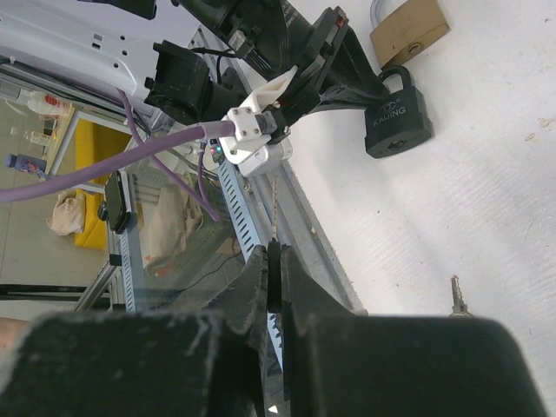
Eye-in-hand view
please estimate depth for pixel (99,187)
2.244 m.
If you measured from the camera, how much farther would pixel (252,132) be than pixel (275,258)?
0.091 m.
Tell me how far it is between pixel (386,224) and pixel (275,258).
0.218 m.
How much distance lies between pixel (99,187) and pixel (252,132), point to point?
2.353 m.
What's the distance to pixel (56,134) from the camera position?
1.916 m.
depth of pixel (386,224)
0.316 m.
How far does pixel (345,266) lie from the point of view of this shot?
0.339 m.
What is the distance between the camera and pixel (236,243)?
0.494 m.
